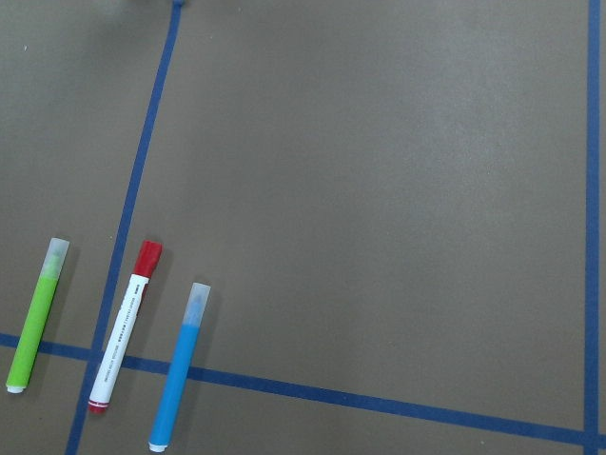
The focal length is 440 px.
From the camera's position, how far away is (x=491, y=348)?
34.3 centimetres

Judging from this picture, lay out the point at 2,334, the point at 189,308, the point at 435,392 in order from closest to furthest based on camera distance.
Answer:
the point at 435,392
the point at 189,308
the point at 2,334

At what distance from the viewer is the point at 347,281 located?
1.207 ft

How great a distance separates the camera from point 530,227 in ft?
1.186

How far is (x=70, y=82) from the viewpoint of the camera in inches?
17.64

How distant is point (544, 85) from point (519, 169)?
0.085 meters

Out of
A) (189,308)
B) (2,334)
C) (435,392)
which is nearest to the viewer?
(435,392)

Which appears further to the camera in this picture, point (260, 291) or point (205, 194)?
point (205, 194)

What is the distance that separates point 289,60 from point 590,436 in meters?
0.401

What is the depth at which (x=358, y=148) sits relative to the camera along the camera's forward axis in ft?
1.297

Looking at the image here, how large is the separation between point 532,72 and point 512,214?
13.5cm

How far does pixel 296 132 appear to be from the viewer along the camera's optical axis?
1.332ft

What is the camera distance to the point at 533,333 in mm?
342

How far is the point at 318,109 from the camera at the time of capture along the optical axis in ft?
1.342

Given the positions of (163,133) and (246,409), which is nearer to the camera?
(246,409)

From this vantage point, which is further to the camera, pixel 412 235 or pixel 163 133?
pixel 163 133

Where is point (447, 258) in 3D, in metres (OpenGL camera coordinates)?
(0.120, -0.026, -0.363)

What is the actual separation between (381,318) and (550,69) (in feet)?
0.886

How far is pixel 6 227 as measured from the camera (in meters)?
0.417

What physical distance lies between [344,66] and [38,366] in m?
0.386

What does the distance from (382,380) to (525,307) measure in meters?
0.127

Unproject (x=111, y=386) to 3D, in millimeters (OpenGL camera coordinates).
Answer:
(-157, -131, -360)

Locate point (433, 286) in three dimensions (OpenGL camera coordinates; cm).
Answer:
(10.7, -4.8, -35.9)
